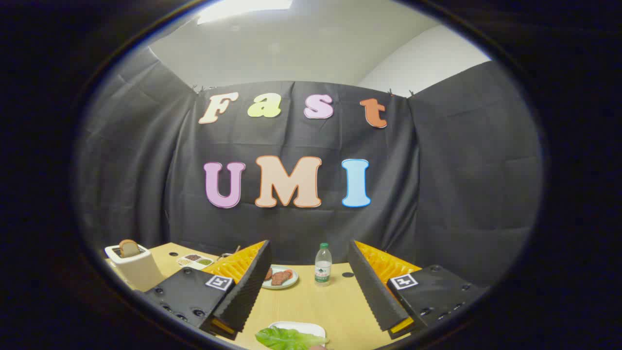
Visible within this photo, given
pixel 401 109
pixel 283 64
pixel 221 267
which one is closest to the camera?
pixel 221 267

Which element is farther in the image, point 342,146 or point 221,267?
point 342,146

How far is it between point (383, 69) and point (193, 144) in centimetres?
220.5

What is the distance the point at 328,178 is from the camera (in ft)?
2.935

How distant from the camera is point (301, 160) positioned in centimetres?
89.0

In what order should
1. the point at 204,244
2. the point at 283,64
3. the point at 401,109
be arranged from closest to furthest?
the point at 204,244
the point at 401,109
the point at 283,64

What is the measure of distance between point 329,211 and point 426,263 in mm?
779

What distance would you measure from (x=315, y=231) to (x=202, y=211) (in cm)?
70.5

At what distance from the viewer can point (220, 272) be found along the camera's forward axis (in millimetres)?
74

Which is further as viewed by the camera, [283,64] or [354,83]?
[354,83]

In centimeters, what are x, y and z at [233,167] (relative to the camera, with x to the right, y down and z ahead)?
(-47.6, -8.9, 84.5)

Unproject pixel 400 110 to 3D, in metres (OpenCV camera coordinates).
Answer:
(0.680, -0.647, 1.022)

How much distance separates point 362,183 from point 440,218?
22.41 inches

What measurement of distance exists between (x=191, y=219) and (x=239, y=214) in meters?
0.372

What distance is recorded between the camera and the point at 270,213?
2.729ft

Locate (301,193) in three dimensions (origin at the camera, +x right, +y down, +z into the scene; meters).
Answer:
(-0.078, 0.075, 0.861)

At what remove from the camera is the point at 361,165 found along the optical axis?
928mm

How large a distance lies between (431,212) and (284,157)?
0.989 metres

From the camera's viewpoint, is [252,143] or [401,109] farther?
[401,109]

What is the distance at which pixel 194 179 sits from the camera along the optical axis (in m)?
0.805

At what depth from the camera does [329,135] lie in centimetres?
94.0

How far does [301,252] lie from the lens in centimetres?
81.4

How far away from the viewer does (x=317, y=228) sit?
841 mm
